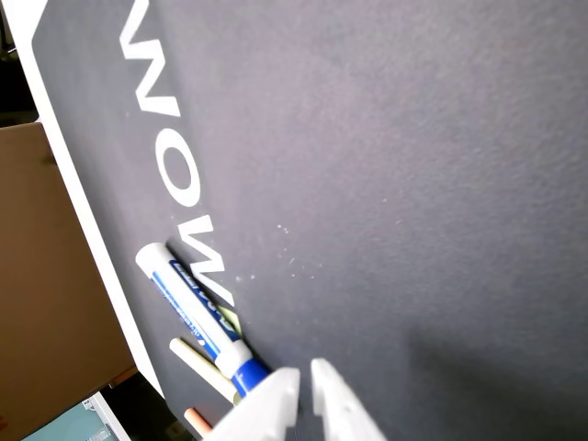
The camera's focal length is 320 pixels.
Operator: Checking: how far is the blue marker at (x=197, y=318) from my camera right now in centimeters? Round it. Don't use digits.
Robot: Seventeen centimetres
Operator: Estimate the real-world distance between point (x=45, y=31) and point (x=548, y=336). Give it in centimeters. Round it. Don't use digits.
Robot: Thirty-one centimetres
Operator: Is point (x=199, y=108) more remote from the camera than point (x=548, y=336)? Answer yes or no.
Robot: Yes
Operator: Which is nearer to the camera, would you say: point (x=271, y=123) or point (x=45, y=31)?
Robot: Point (x=271, y=123)
